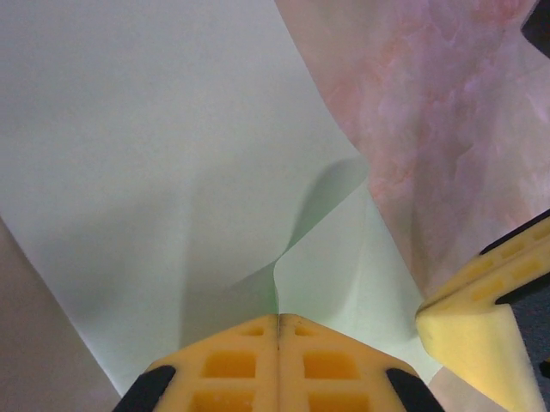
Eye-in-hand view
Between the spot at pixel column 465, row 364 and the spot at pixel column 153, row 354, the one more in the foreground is the spot at pixel column 153, row 354.
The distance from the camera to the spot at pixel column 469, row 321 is 0.095 m.
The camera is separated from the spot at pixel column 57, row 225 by 0.075 m.
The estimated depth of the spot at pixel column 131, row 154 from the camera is 0.085 m.
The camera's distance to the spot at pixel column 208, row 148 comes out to 0.096 m.
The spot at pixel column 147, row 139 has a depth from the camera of 0.088 m.
